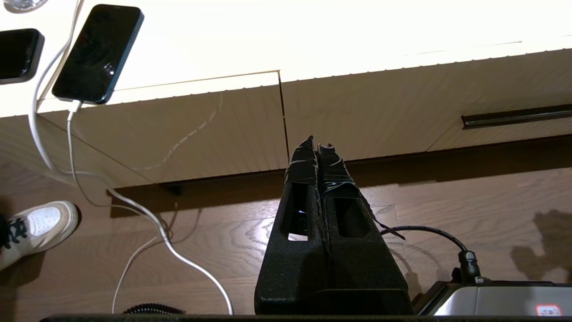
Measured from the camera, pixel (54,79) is 14.6 inches away.
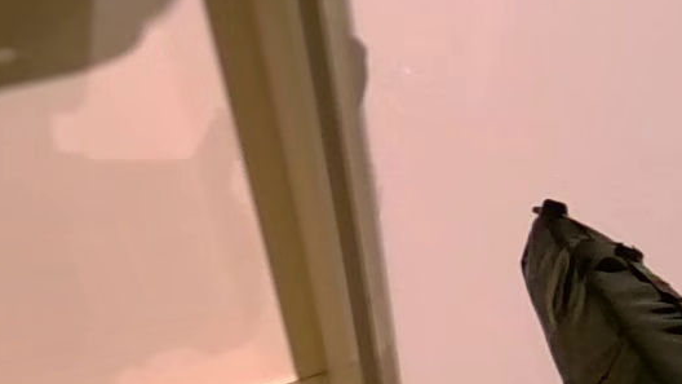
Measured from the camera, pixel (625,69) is 8.4 inches away.
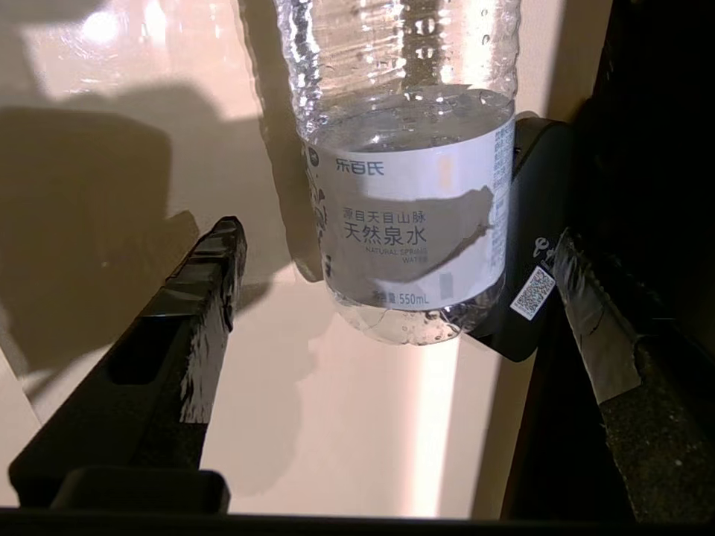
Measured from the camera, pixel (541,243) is 9.6 inches away.
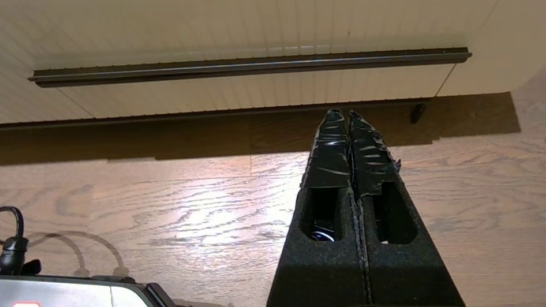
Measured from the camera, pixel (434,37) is 17.8 inches away.
